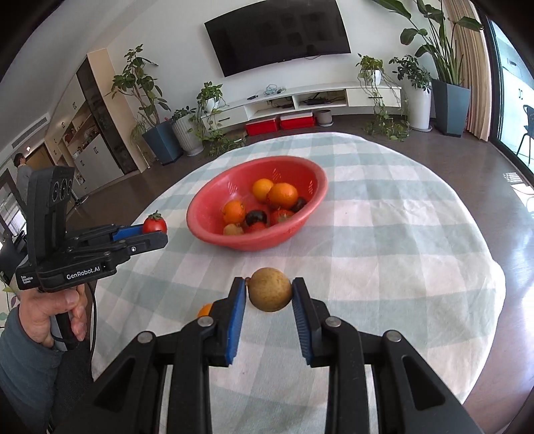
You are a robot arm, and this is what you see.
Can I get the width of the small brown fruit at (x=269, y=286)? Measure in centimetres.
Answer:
Around 2.5 centimetres across.
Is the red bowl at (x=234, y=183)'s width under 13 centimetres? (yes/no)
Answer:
no
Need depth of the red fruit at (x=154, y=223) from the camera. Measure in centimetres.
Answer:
19.3 centimetres from the camera.
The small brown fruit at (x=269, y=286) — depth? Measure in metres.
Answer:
Approximately 0.111 metres.
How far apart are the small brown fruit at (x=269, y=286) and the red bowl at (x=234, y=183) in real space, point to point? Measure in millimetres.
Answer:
It comes to 265 millimetres.
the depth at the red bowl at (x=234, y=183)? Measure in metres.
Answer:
0.343 metres, roughly.
